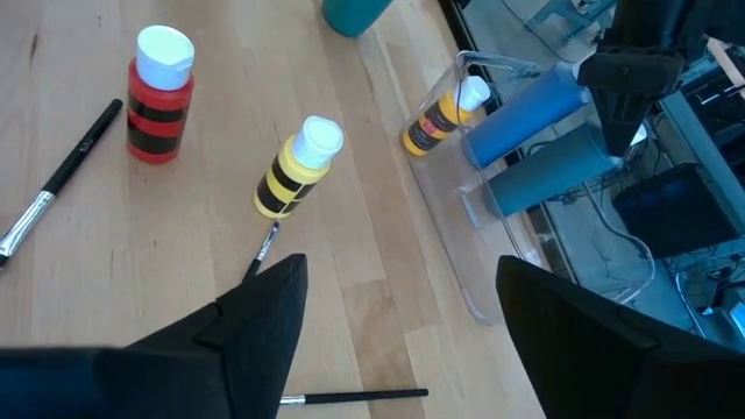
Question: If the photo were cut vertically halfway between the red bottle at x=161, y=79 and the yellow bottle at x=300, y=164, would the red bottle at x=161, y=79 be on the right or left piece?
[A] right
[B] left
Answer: [B] left

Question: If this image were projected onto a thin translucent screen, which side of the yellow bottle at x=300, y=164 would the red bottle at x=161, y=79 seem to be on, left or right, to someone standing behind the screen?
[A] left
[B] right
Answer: [B] right

